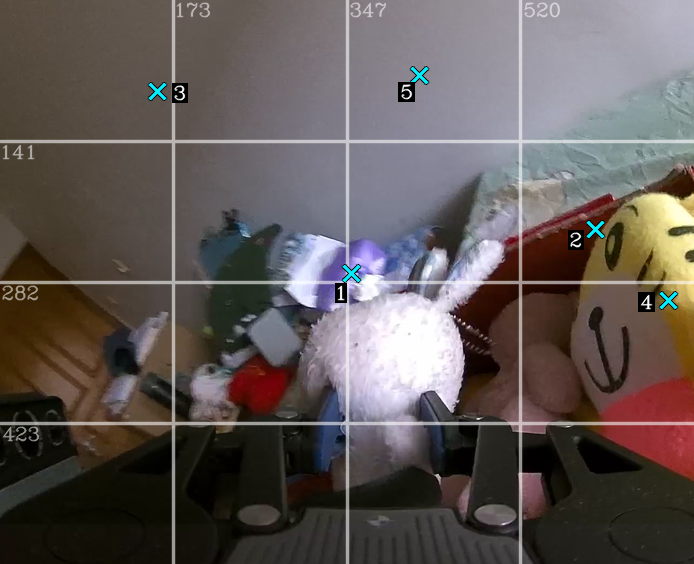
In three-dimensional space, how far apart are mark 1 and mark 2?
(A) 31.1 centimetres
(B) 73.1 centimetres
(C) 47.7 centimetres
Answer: (C) 47.7 centimetres
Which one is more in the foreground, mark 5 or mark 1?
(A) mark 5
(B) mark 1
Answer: (A) mark 5
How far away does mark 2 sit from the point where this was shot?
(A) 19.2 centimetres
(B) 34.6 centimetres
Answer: (A) 19.2 centimetres
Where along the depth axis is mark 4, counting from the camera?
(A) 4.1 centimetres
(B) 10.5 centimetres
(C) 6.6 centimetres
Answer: (B) 10.5 centimetres
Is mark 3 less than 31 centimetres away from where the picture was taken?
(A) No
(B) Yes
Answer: (A) No
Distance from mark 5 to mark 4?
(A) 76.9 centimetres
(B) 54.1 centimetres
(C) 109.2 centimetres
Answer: (B) 54.1 centimetres
